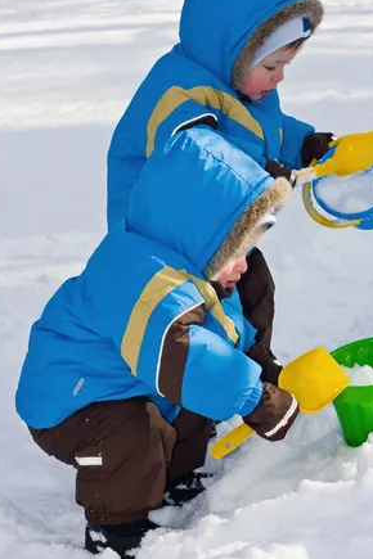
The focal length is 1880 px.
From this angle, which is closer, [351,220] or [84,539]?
[84,539]

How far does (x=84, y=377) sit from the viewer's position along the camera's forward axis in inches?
173

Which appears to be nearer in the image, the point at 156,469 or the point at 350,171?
the point at 156,469

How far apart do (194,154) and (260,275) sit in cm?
140

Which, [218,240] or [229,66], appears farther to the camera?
[229,66]

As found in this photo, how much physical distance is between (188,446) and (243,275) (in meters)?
0.63

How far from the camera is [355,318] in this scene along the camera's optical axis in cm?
649

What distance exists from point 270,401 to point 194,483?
808mm

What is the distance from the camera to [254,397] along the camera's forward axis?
4210mm

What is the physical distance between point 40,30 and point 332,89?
3666mm

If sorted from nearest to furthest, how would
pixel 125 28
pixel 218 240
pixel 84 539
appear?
pixel 218 240
pixel 84 539
pixel 125 28

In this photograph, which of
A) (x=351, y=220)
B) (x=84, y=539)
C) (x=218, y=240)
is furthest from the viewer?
(x=351, y=220)

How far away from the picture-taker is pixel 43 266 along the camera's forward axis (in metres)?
7.28

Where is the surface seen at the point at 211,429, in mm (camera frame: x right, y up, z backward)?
(71, -425, -5324)

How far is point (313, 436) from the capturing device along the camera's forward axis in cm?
497

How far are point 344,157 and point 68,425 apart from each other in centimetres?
123

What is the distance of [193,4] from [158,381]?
5.01 feet

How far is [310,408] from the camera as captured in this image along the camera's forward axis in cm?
436

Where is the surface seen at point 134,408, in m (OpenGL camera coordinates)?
(-0.12, -0.30, -4.43)

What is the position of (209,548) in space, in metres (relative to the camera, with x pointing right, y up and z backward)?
(0.05, -0.57, -4.02)

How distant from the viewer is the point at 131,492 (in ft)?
14.6

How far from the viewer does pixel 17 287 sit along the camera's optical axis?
7022 mm

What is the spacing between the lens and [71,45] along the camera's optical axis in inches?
506
